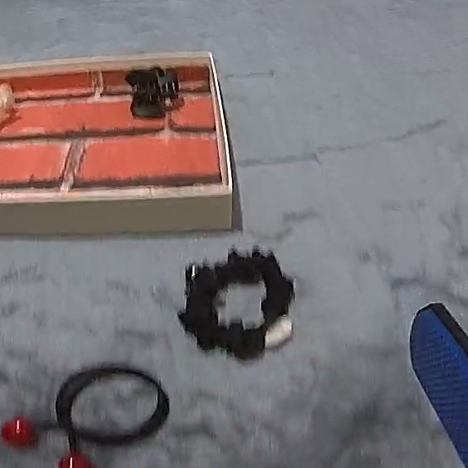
I'm curious how wide the black scrunchie is. (in centimetres) Tell me briefly.
Answer:
Roughly 5.7 cm.
For the shallow box and the black scrunchie, whose distance to the camera is larger? Tell me briefly.
Answer:
The shallow box sits farther back.
